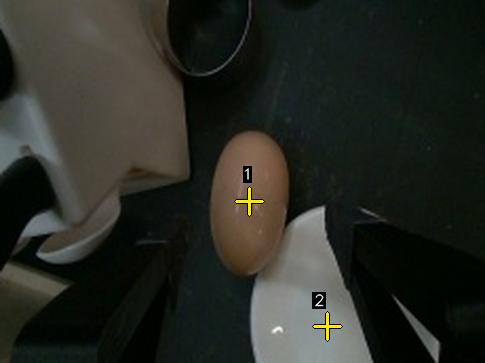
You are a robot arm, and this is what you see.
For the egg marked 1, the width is 4.5 cm.
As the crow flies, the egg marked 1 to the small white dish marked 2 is 7.3 cm.
